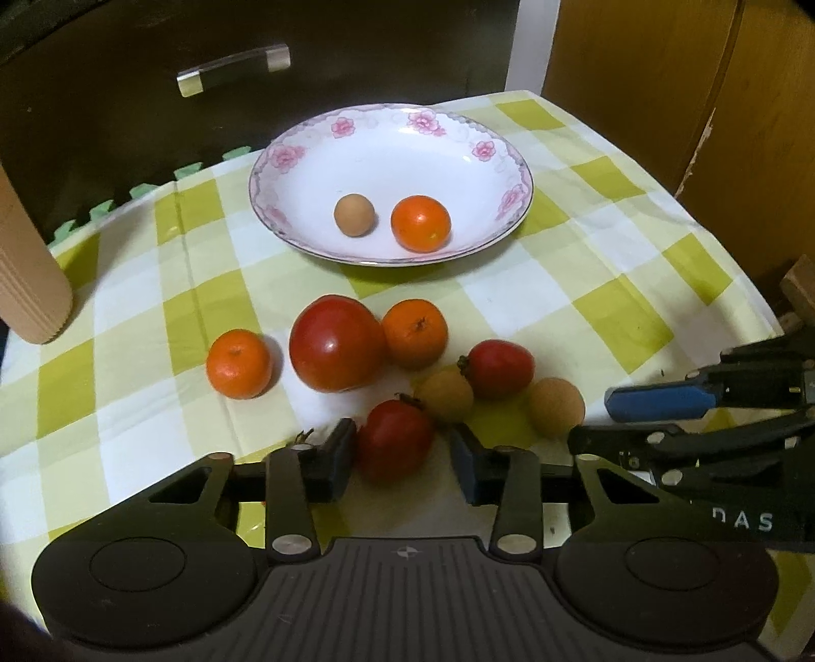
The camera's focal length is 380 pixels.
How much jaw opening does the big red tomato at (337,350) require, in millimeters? Roughly 42 millimeters.
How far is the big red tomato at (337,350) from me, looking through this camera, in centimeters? Roughly 15.4 centimeters.
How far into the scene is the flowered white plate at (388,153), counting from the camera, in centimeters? Roughly 26.8 centimeters.
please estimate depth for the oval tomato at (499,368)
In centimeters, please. Roughly 16.8 centimeters.
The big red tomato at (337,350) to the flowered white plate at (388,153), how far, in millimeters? Roughly 190 millimeters.
